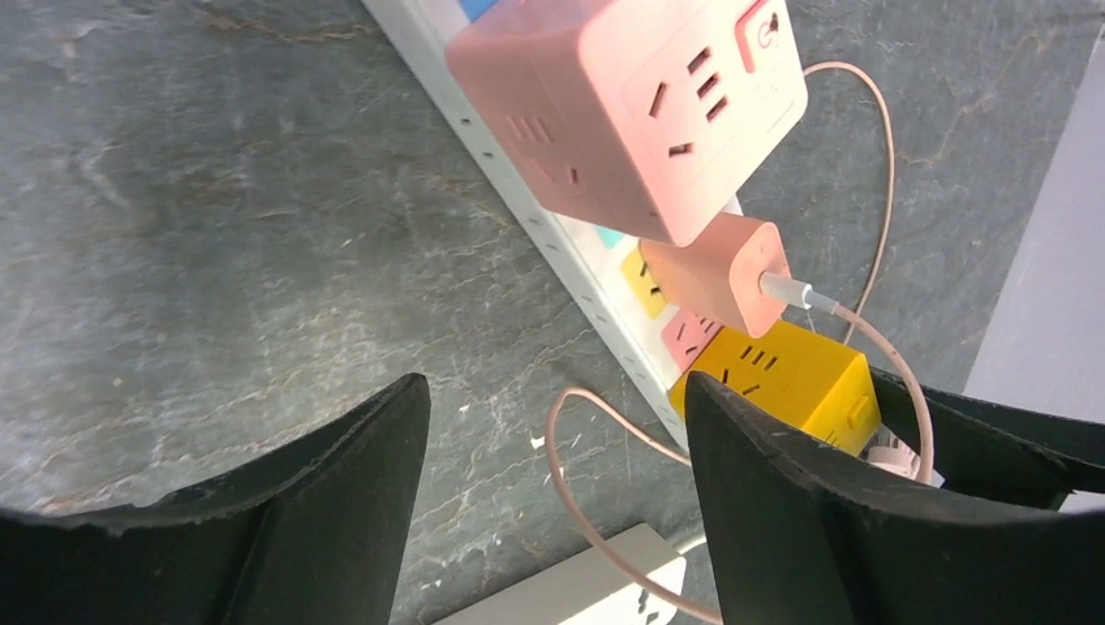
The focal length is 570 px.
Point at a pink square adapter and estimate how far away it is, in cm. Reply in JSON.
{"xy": [639, 97], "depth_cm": 11.9}
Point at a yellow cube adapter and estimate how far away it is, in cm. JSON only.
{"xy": [799, 374], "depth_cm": 22.7}
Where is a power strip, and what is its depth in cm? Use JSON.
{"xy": [581, 593], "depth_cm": 27.0}
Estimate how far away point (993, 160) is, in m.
0.48
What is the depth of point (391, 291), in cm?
19.2
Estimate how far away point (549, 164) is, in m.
0.15
